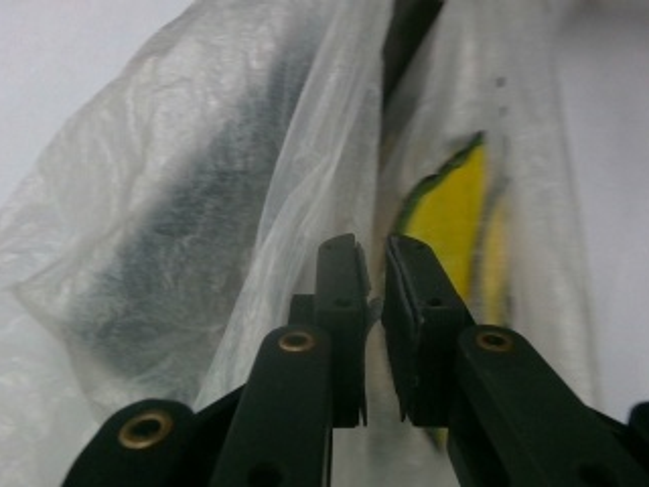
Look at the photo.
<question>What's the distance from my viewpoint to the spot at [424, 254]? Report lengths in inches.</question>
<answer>3.9in</answer>
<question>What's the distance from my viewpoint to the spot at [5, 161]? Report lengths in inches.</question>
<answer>8.4in</answer>
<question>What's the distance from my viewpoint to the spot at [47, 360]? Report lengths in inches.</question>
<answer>6.7in</answer>
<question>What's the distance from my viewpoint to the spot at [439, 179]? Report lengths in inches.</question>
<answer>7.0in</answer>
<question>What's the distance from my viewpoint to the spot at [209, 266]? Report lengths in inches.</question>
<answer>7.2in</answer>
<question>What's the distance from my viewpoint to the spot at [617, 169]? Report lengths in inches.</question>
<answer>8.6in</answer>
